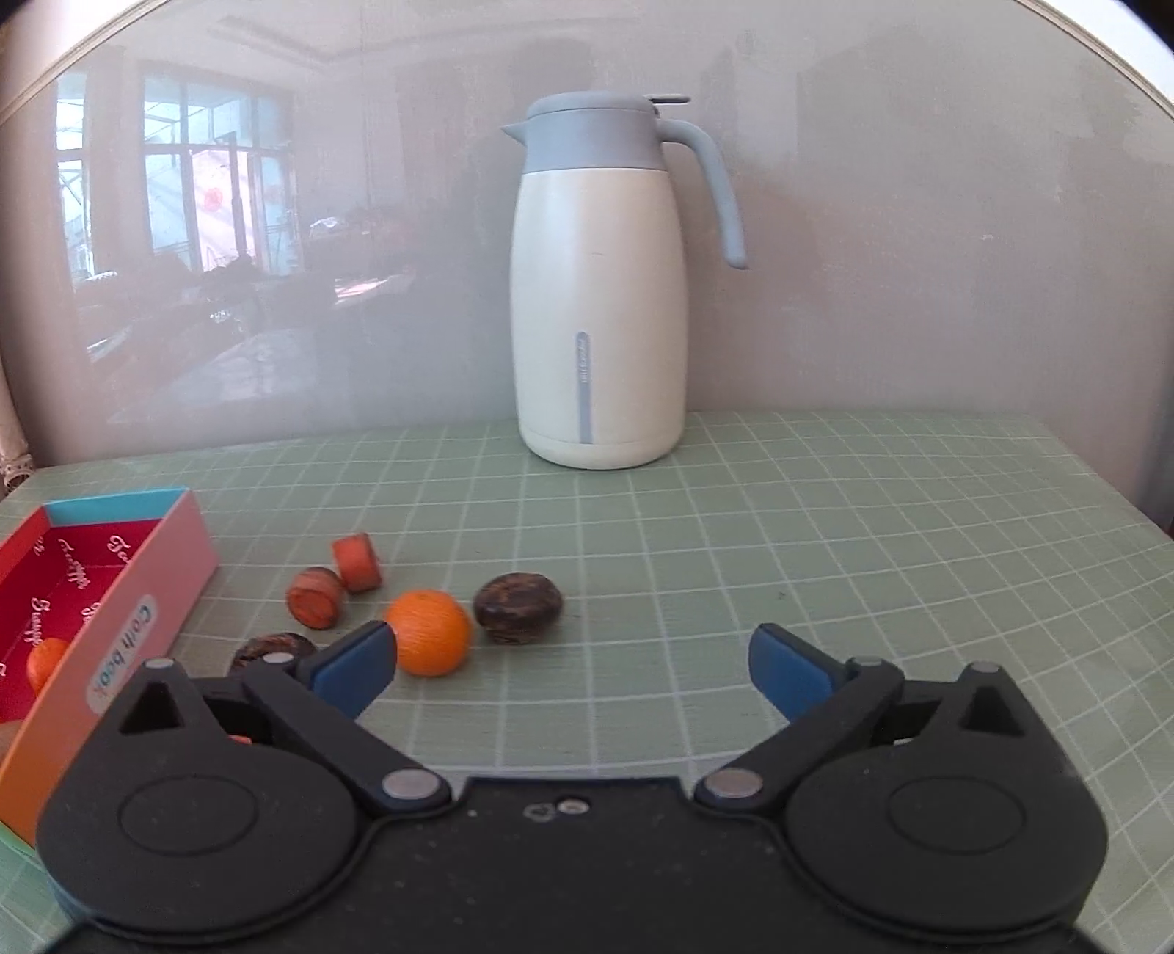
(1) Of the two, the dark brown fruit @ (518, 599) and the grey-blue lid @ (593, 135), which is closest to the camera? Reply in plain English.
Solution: The dark brown fruit.
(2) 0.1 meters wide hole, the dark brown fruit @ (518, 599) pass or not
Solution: yes
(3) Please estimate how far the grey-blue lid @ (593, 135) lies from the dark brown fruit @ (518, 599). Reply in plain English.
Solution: Roughly 0.283 meters in a straight line.
